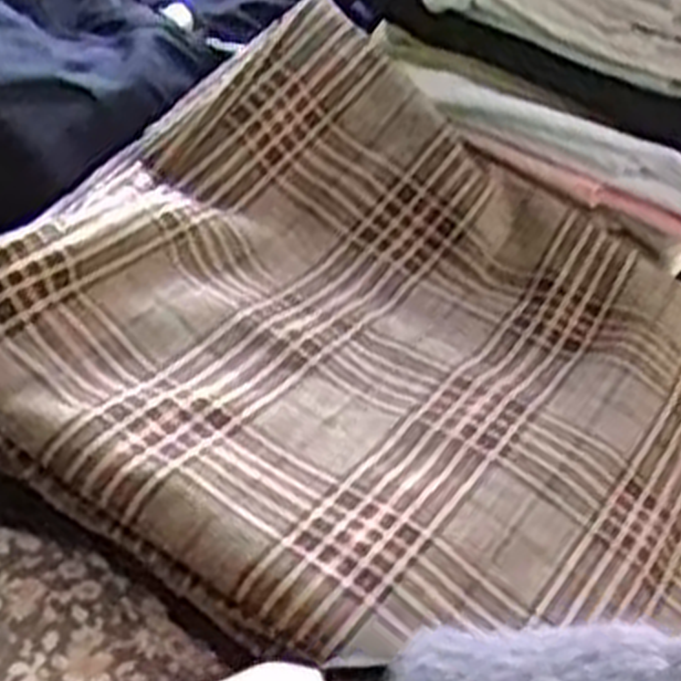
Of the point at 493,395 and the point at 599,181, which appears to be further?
the point at 599,181

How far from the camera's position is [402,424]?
0.510 meters

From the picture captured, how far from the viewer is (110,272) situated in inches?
19.98

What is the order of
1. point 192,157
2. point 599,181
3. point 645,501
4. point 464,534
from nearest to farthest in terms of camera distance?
1. point 464,534
2. point 645,501
3. point 192,157
4. point 599,181

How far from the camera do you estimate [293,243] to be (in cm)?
58.9

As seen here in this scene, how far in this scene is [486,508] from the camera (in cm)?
48.5

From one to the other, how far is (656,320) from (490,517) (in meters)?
0.162

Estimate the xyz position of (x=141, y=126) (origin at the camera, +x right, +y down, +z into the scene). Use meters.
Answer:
(-0.086, -0.092, 0.611)

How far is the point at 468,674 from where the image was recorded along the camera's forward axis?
12.95 inches

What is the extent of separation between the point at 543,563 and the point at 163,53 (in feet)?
0.992

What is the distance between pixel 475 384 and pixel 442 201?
108mm

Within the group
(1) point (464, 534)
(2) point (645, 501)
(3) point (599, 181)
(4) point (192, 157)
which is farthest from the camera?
(3) point (599, 181)

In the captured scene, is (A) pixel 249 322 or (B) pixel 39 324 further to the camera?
(A) pixel 249 322

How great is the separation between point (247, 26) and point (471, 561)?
0.331 metres

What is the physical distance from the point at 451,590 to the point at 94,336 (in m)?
0.150

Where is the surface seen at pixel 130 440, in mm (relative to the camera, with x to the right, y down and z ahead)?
(-68, 32, 458)

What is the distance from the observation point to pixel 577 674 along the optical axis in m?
0.325

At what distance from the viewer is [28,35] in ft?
2.106

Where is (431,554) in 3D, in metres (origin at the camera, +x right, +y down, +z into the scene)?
(0.030, 0.070, 0.462)

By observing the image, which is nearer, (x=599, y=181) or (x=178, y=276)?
(x=178, y=276)

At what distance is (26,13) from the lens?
666mm

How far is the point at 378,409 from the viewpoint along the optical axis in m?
0.514

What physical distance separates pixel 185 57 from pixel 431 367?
20.0 centimetres
